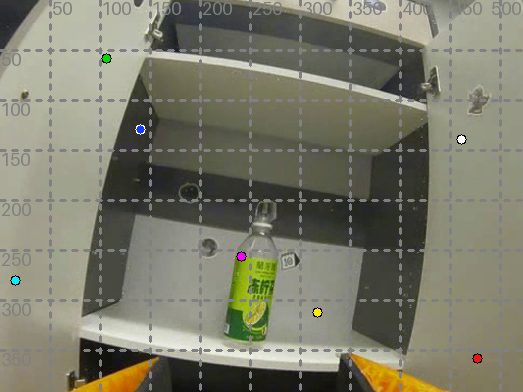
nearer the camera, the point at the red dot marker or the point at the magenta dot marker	the point at the red dot marker
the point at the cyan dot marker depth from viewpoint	21.2 cm
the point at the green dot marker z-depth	31.9 cm
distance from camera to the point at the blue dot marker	58.2 cm
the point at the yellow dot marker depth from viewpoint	68.1 cm
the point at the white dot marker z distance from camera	41.1 cm
